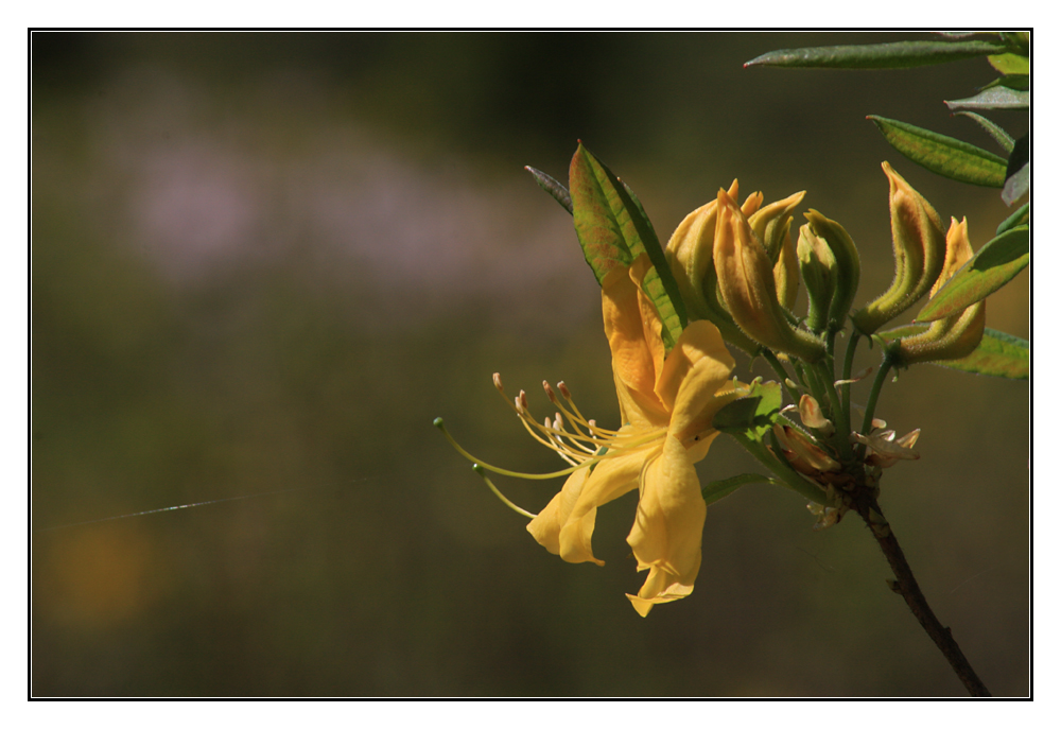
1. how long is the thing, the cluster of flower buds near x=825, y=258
about 0.046 metres
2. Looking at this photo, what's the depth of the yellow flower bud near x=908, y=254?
about 0.139 metres
